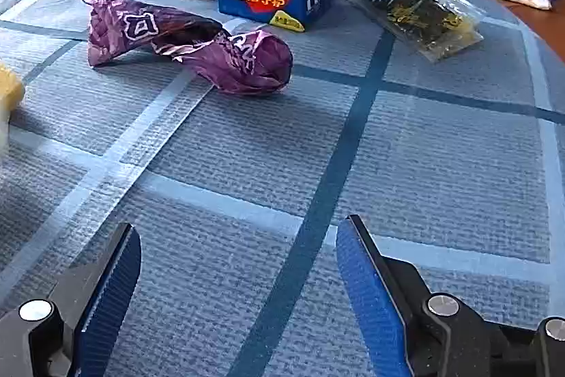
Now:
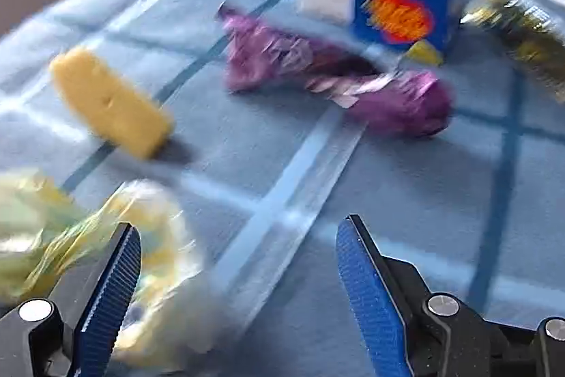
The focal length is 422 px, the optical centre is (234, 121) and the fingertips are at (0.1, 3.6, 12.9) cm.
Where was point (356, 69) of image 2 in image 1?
[206, 34]
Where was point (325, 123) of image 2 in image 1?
[172, 88]
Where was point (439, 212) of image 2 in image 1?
[275, 165]
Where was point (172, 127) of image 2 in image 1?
[27, 95]
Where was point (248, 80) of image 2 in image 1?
[107, 51]
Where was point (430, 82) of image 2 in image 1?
[263, 37]
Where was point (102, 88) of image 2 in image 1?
out of view
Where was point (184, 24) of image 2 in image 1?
[68, 9]
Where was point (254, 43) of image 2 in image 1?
[110, 14]
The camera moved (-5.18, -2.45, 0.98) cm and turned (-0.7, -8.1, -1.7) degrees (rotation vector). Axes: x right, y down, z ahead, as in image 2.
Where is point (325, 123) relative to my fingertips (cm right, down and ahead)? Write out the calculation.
Match in image 1: (172, 88)
Lens distortion: small
Without the rotation = (172, 88) rotated by (0.7, 8.1, 1.7) degrees = (233, 82)
Disparity in x = 233 − 325 = -92 px
Pixels from centre = 233 − 234 = -1 px
Depth = (focal length × move right − pixels from centre × move ahead) ÷ disparity = (422 × (-5.18) − (-1) × 0.98) ÷ (-92) = (-2185.96 − (-0.98)) ÷ (-92) = -2184.98 ÷ (-92) = 23.7 cm
Right of the camera = (x − centre x) × depth ÷ focal length = (325 − 234) × 23.7 ÷ 422 = 5.1 cm
Down from the camera = (y − centre y) × depth ÷ focal length = (123 − 121) × 23.7 ÷ 422 = 0.1 cm
From the fingertips = (right, down, depth) − fingertips = (5.1, 0.1, 23.7) − (0.1, 3.6, 12.9) = (5.0, -3.5, 10.8) cm
Is that point where the fingertips would close? no
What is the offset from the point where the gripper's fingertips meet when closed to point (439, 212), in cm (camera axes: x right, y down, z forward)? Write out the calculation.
Match in image 1: (275, 165)
Lens distortion: too large to triangulate
Depth by eye ≈ 17.8 cm
Right of the camera ≈ 9.6 cm
Down from the camera ≈ 4.3 cm
From the fingertips = (right, down, depth) − fingertips = (9.6, 4.3, 17.8) − (0.1, 3.6, 12.9) = (9.5, 0.7, 4.9) cm
Is that point where the fingertips would close? no
